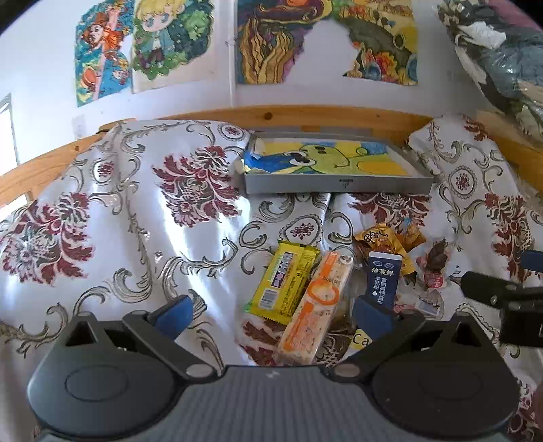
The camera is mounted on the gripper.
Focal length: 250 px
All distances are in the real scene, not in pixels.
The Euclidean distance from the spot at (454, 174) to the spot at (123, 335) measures 22 inches.
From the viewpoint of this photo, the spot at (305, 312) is 9 inches away.
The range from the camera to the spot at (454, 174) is 16 inches.
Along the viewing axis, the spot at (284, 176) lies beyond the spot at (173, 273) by 5 inches.
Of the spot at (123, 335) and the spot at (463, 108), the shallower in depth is the spot at (123, 335).
